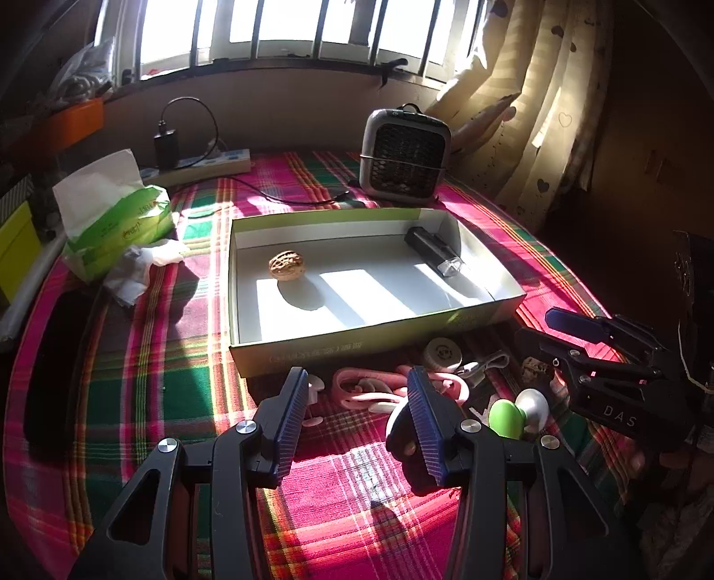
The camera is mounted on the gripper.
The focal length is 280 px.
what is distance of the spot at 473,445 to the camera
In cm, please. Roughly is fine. Roughly 7 cm.
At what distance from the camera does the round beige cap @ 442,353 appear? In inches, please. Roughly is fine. Roughly 7 in.
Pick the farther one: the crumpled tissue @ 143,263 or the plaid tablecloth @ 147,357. The crumpled tissue.
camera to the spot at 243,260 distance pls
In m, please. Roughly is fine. Roughly 0.24 m.
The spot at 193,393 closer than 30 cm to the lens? Yes.
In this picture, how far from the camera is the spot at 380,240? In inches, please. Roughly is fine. Roughly 11 in.
